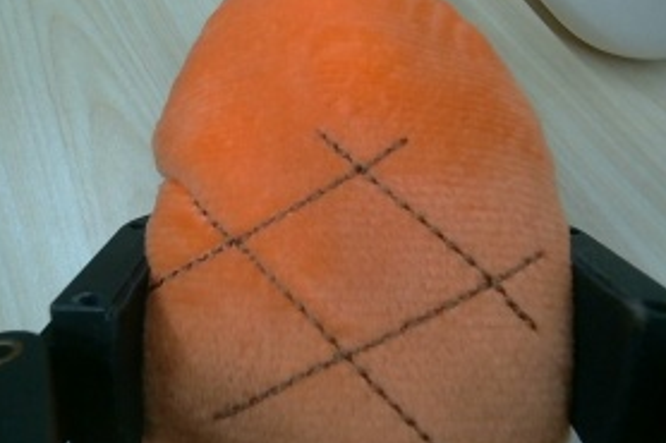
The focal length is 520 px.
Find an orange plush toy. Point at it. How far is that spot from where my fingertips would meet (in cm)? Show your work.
Where the fingertips would meet: at (335, 236), depth ~ 11.2 cm
Orange plush toy: at (350, 266), depth ~ 6.9 cm
Forward = object depth - fingertip depth = 6.9 - 11.2 = -4.3 cm
Right of the fingertips ~ -0.1 cm
Down from the fingertips ~ 0.2 cm
Distance = sqrt(forward**2 + right**2 + down**2) = sqrt((-4.3)**2 + (-0.1)**2 + 0.2**2) = 4.3 cm
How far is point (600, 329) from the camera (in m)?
0.071
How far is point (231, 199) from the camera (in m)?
0.073
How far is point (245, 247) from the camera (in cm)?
7.1
